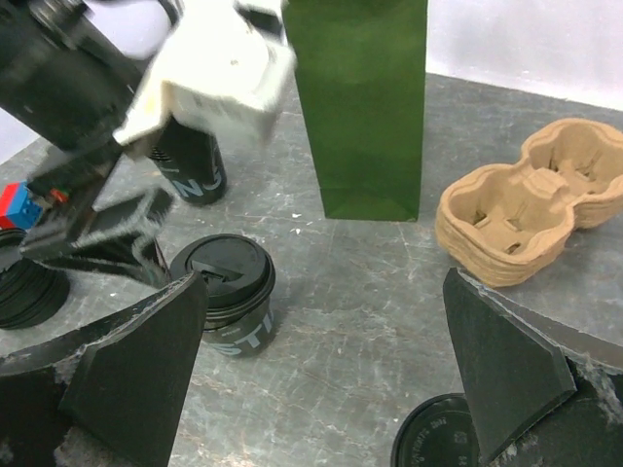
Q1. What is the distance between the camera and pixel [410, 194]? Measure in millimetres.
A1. Around 447 millimetres

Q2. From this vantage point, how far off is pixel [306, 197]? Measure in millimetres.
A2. Around 533 millimetres

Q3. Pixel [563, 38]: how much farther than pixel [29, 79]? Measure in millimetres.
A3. Around 373 millimetres

